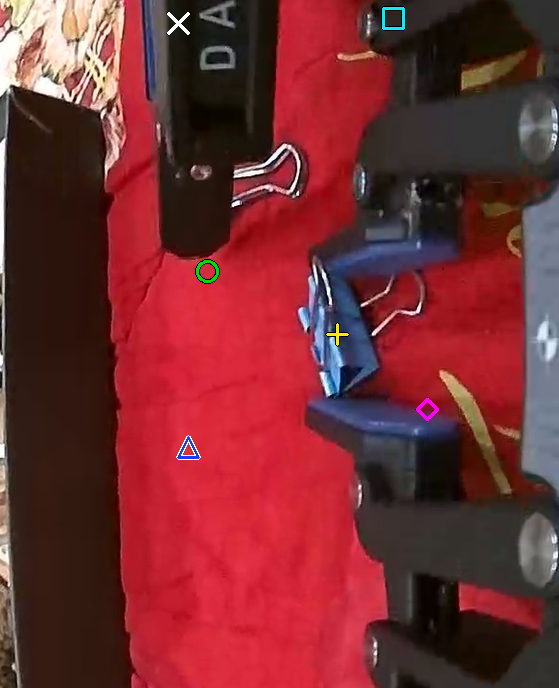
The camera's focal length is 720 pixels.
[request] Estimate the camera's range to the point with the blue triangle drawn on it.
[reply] 21.5 cm
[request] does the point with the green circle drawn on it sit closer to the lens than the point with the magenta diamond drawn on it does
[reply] No
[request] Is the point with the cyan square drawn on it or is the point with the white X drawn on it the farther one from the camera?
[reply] The point with the white X drawn on it
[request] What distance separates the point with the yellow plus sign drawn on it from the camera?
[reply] 16.1 cm
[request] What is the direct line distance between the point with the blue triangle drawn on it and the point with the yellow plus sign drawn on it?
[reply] 7.6 cm
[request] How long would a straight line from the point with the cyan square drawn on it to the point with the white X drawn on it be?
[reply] 4.4 cm
